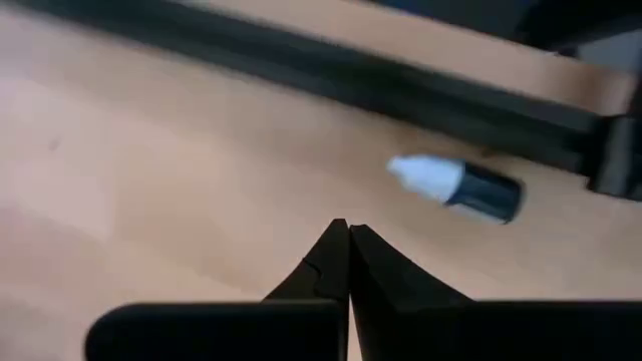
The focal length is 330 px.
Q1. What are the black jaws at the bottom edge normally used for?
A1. They are normally used for gripping and holding objects.

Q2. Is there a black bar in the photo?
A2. Yes, a long black bar runs across the upper part of the photo.

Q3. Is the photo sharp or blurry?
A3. The photo is blurry, with soft edges throughout.

Q4. For a 3.6 cm opening, is the small black-and-white marker near (456, 188) narrow enough? Reply YES or NO.
A4. YES

